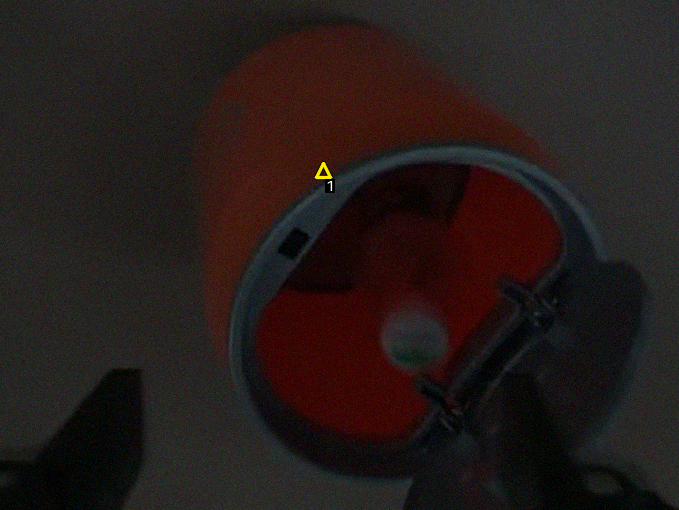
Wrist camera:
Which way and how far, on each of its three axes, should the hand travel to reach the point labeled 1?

Looks like 0.008 m to the left, 0.033 m up and 0.111 m forward.

